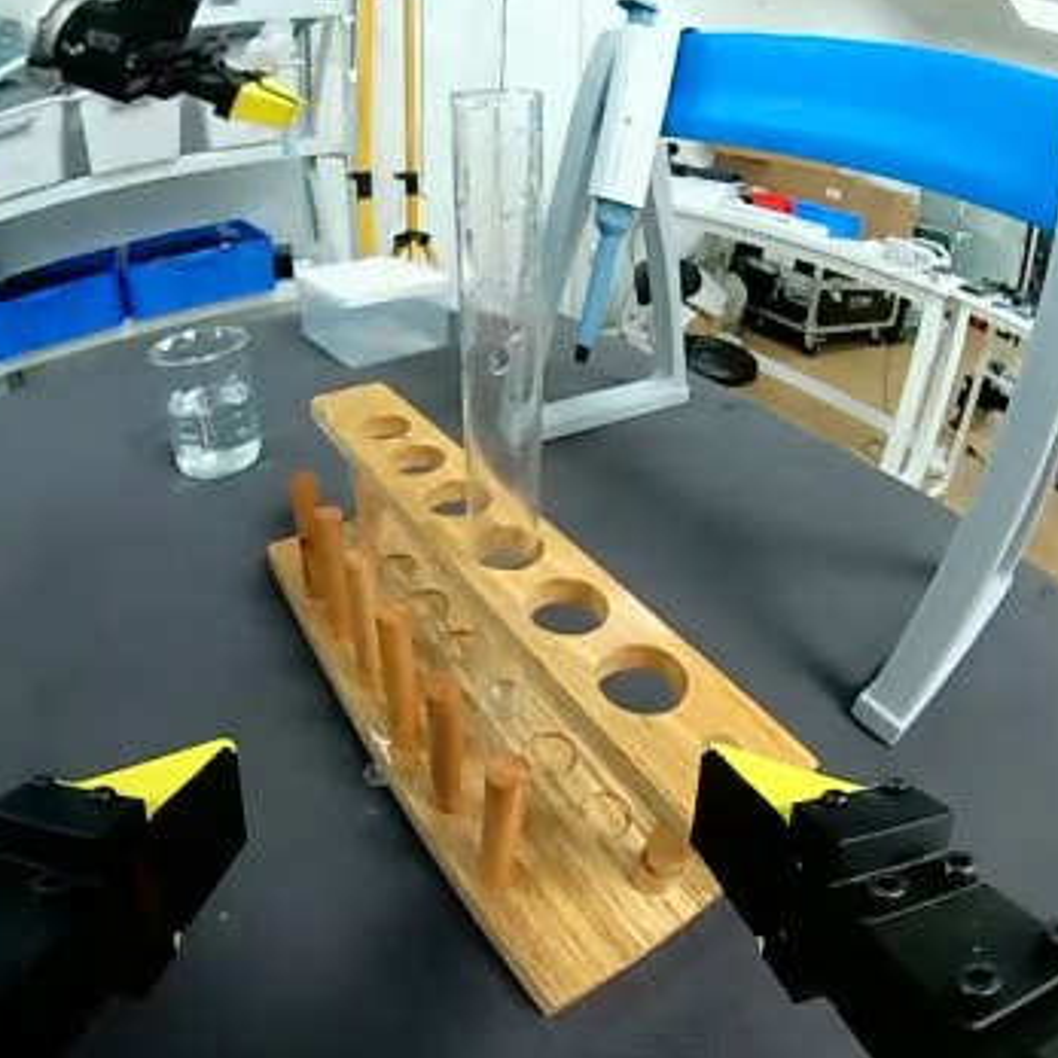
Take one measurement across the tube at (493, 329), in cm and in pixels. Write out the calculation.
Actual size ≈ 2.2 cm
Endpoints: (462, 331), (550, 328)
Size in pixels = √((550 - 462)² + (331 - 328)²) = 88 px
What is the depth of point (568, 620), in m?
0.282
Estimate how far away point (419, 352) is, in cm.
56.2
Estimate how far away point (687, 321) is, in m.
2.166
